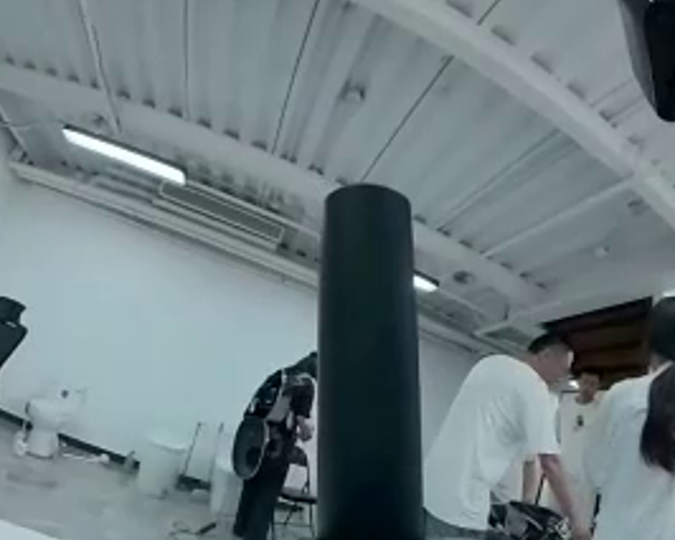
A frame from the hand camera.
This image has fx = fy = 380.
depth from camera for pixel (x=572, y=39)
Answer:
153.9 cm or so.
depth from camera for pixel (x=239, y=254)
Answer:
406.6 cm or so.
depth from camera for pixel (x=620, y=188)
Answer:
189.3 cm or so.
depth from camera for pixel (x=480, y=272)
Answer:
341.3 cm or so.
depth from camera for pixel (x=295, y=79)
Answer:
240.0 cm or so.
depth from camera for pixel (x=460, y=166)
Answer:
261.0 cm or so.
